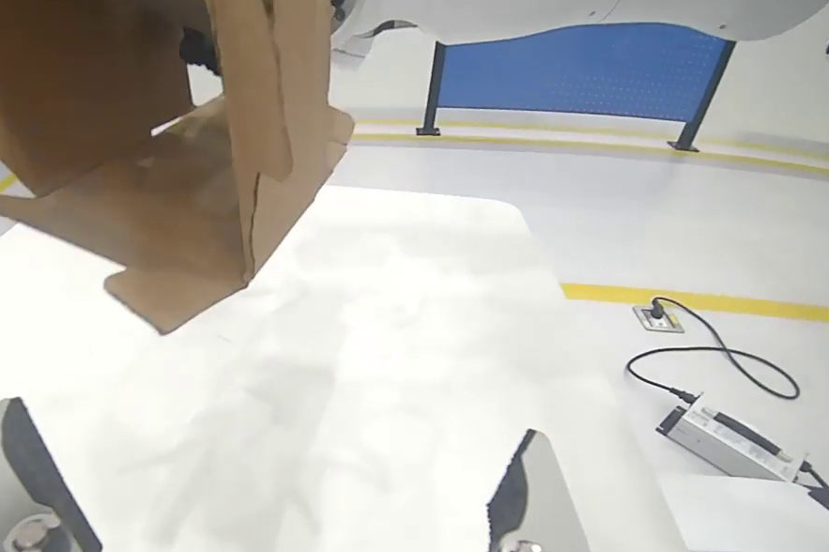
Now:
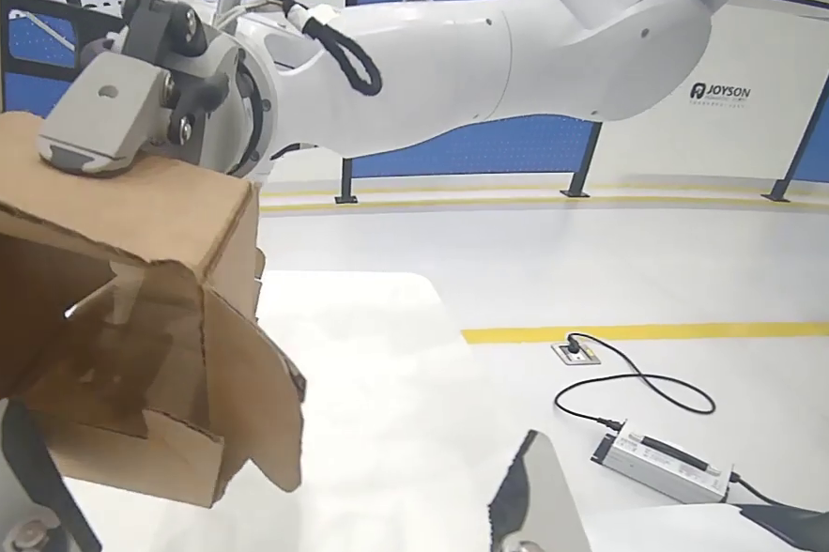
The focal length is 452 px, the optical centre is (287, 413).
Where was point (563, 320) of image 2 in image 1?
[651, 283]
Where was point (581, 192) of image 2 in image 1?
[690, 146]
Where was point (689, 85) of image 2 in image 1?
[825, 37]
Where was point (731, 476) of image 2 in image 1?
[803, 465]
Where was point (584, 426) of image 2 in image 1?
[654, 395]
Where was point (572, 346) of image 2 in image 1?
[655, 311]
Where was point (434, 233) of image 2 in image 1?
[520, 175]
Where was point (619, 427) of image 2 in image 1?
[692, 400]
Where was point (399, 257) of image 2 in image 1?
[478, 198]
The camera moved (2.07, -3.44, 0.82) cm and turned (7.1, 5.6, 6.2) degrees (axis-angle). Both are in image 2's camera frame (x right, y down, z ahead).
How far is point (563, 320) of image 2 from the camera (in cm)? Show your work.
Same point in image 1: (651, 283)
Lens distortion: too large to triangulate
Estimated depth: about 166.5 cm
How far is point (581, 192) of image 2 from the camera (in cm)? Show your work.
Same point in image 1: (690, 146)
Lens distortion: too large to triangulate
Estimated depth: about 278.3 cm
